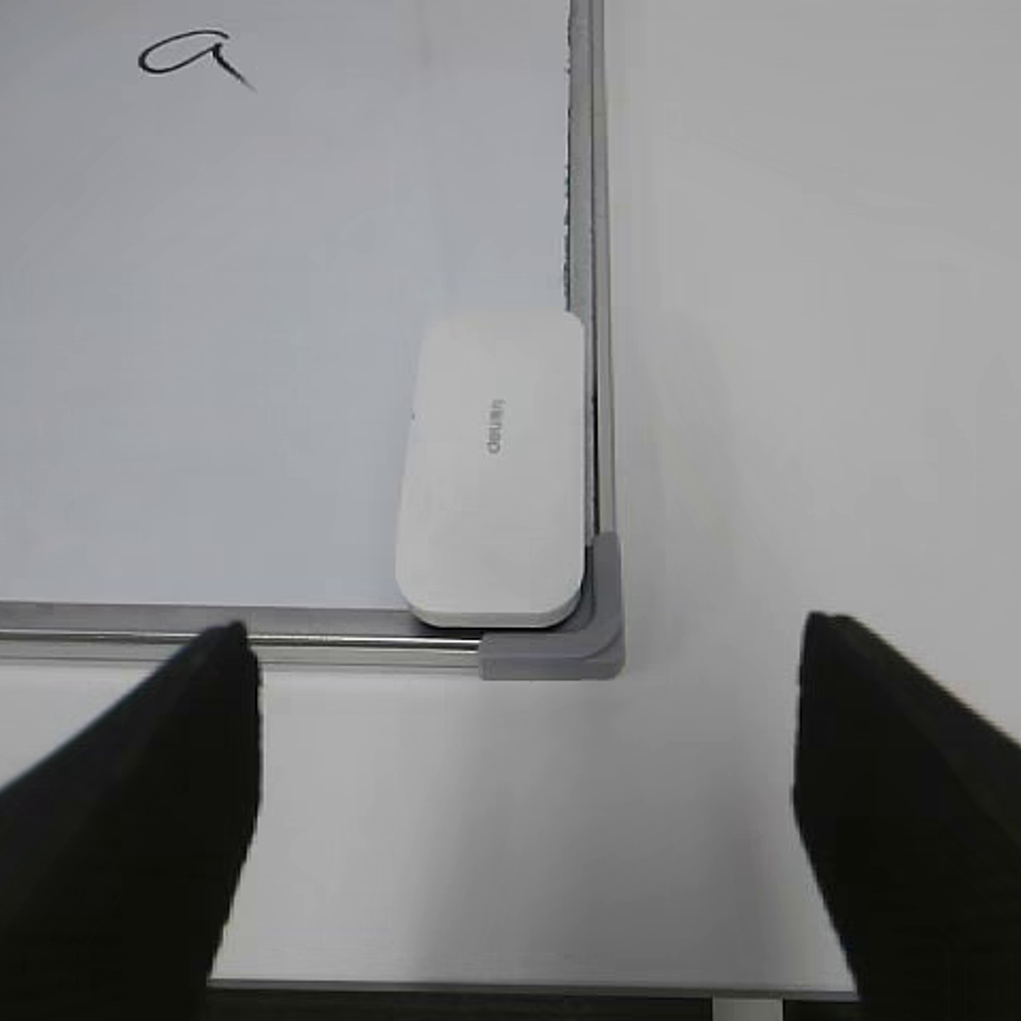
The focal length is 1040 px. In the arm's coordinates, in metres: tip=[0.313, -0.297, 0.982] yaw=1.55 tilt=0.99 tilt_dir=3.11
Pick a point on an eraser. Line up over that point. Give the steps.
Eraser: pixel (492, 471)
Going straight down, the gripper lands at: (504, 958)
Gap right in the image ≈ -0.004 m
Gap up in the image ≈ 0.159 m
Image right, in the arm's axes = (cos(yaw), sin(yaw)) = (cos(1.55), sin(1.55)) = (0.021, 1.000)
Image up, in the arm's axes = (-sin(yaw), cos(yaw)) = (-1.000, 0.021)
Move = gap right * image right + gap up * image up = -0.004 * (0.021, 1.000) + 0.159 * (-1.000, 0.021) = (-0.159, -0.001) m
Goal = tip + move = (0.313, -0.297) + (-0.159, -0.001) = (0.154, -0.298) m
Distance to move = sqrt((-0.159)^2 + (-0.001)^2) = 0.159 m
Lined up to begin with (within 0.02 m)? 0.159 >= 0.02, so no
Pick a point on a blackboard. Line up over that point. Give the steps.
Blackboard: pixel (275, 320)
Going straight down, the gripper lands at: (504, 958)
Gap right in the image ≈ -0.095 m
Gap up in the image ≈ 0.247 m
Image right, in the arm's axes = (cos(yaw), sin(yaw)) = (cos(1.55), sin(1.55)) = (0.021, 1.000)
Image up, in the arm's axes = (-sin(yaw), cos(yaw)) = (-1.000, 0.021)
Move = gap right * image right + gap up * image up = -0.095 * (0.021, 1.000) + 0.247 * (-1.000, 0.021) = (-0.249, -0.090) m
Goal = tip + move = (0.313, -0.297) + (-0.249, -0.090) = (0.064, -0.387) m
Distance to move = sqrt((-0.249)^2 + (-0.090)^2) = 0.265 m
Lined up to begin with (within 0.02 m)? 0.265 >= 0.02, so no
